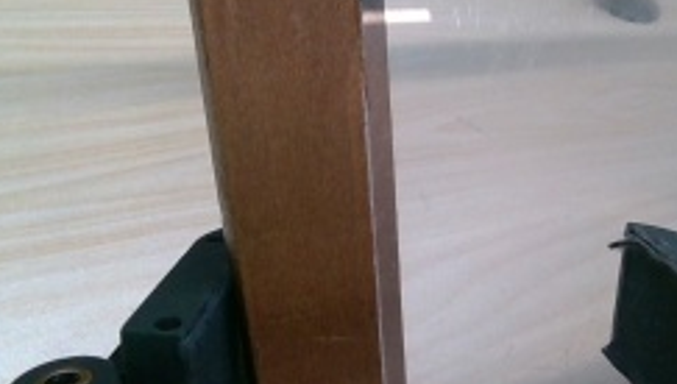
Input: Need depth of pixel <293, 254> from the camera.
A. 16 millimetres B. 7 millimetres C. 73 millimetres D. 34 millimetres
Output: C
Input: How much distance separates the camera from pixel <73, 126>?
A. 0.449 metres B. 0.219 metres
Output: B
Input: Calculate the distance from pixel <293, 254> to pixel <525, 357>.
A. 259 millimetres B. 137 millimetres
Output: B
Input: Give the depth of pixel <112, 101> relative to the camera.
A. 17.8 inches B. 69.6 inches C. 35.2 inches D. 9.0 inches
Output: D
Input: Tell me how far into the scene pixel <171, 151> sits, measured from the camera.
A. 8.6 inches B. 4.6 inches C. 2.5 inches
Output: A
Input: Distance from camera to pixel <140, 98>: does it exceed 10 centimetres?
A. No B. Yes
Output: B
